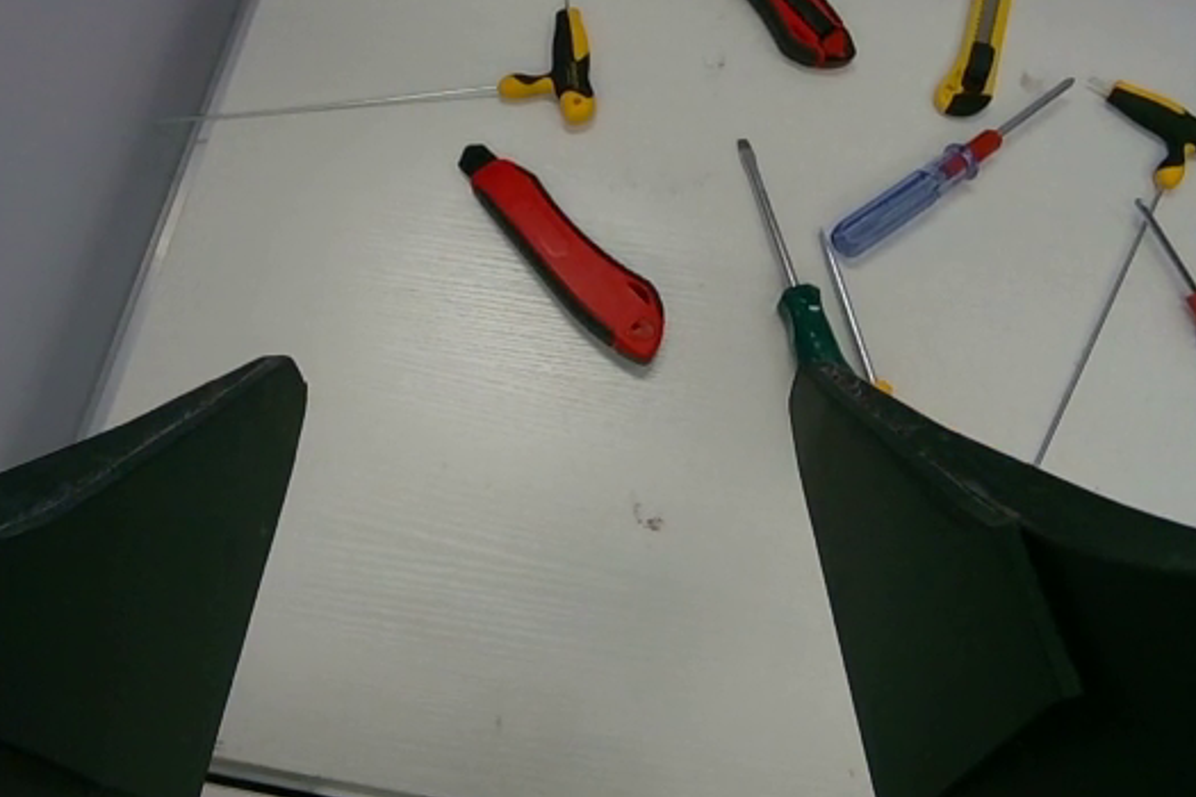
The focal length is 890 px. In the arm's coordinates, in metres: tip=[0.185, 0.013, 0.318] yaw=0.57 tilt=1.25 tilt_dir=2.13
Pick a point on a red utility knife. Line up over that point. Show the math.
Red utility knife: at (620, 308)
Spot straight below the gripper: (545, 538)
Error right in the image ≈ 0.036 m
Error up in the image ≈ 0.114 m
Image right, in the arm's axes = (cos(yaw), sin(yaw)) = (cos(0.57), sin(0.57)) = (0.842, 0.540)
Image up, in the arm's axes = (-sin(yaw), cos(yaw)) = (-0.540, 0.842)
Move = error right × image right + error up × image up = 0.036 × (0.842, 0.540) + 0.114 × (-0.540, 0.842) = (-0.031, 0.115) m
Goal = tip + move = (0.185, 0.013) + (-0.031, 0.115) = (0.154, 0.128) m
Distance to move = √((-0.031)² + 0.115²) = 0.119 m
Already lined up (within 0.02 m)? 0.119 ≥ 0.02, so no
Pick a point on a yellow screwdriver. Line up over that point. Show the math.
Yellow screwdriver: at (566, 80)
Spot straight below the gripper: (545, 538)
Error right in the image ≈ 0.006 m
Error up in the image ≈ 0.253 m
Image right, in the arm's axes = (cos(yaw), sin(yaw)) = (cos(0.57), sin(0.57)) = (0.842, 0.540)
Image up, in the arm's axes = (-sin(yaw), cos(yaw)) = (-0.540, 0.842)
Move = error right × image right + error up × image up = 0.006 × (0.842, 0.540) + 0.253 × (-0.540, 0.842) = (-0.132, 0.216) m
Goal = tip + move = (0.185, 0.013) + (-0.132, 0.216) = (0.053, 0.229) m
Distance to move = √((-0.132)² + 0.216²) = 0.253 m
Already lined up (within 0.02 m)? 0.253 ≥ 0.02, so no
